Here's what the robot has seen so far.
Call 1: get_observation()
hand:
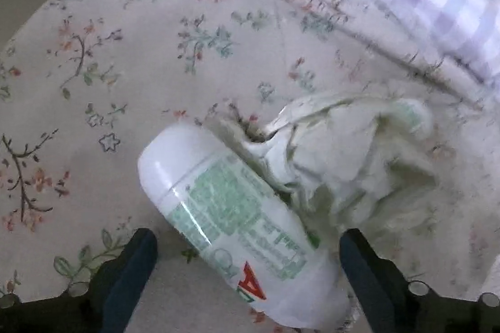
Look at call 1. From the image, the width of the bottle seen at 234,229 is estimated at three centimetres.
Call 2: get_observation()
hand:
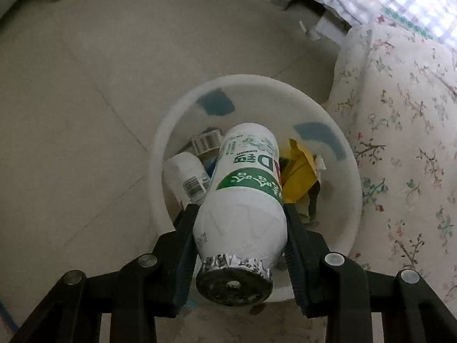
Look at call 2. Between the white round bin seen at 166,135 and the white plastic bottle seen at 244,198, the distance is eight centimetres.
